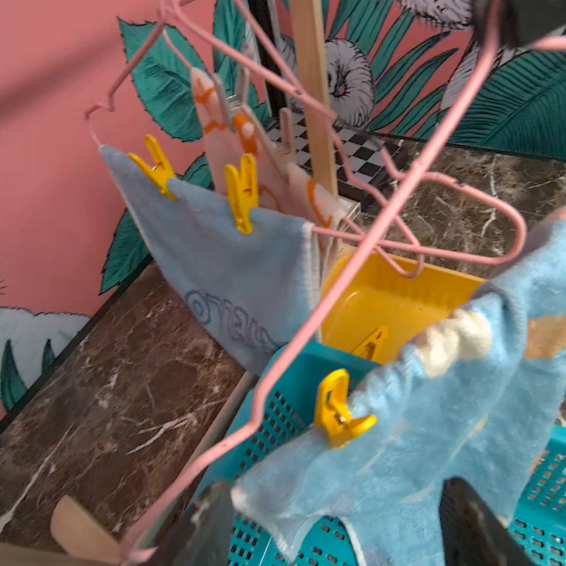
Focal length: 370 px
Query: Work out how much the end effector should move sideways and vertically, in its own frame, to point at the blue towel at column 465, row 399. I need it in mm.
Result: right 74, down 60
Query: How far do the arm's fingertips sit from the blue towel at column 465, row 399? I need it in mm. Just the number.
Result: 134
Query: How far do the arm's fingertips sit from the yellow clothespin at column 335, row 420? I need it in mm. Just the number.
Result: 75
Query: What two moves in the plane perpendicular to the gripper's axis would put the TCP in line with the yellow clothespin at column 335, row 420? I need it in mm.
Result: right 2, down 41
